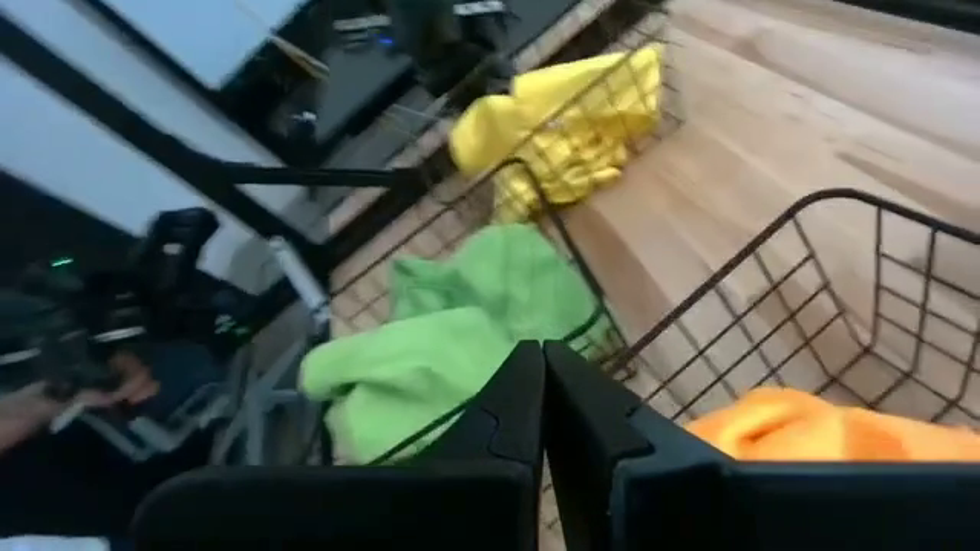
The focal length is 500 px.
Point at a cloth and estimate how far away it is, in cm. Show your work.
Pixel: (487, 299)
Opposite edges: (322, 400), (555, 250)
Size in the image = sqrt((555 - 322)^2 + (400 - 250)^2) = 277 px
True size: about 24.6 cm
Distance = focal length * true size / size in the image = 500 * 24.6 / 277 = 44.4 cm
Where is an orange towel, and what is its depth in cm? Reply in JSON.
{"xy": [781, 426], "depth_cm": 28.3}
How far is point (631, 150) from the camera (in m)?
0.568
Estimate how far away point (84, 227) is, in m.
2.417
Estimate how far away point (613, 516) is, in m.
0.060
